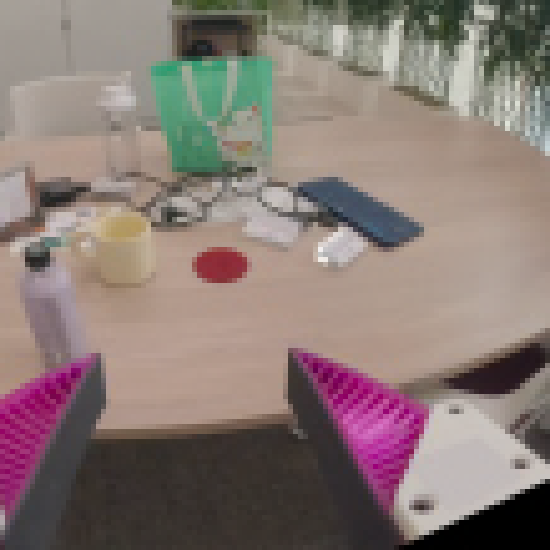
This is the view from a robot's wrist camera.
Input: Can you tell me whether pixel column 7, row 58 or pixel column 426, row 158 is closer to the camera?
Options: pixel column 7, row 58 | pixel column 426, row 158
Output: pixel column 426, row 158
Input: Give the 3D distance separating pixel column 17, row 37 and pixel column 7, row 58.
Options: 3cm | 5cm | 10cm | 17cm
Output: 17cm
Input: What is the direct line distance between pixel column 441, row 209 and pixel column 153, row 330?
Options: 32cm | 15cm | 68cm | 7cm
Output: 68cm
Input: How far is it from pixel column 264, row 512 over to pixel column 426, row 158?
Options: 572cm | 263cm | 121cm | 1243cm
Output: 121cm
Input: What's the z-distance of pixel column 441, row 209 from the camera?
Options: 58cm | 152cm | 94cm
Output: 94cm
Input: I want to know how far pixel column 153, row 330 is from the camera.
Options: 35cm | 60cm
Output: 60cm
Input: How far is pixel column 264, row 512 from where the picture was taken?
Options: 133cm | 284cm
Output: 133cm
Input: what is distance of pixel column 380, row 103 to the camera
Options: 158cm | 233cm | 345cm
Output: 345cm
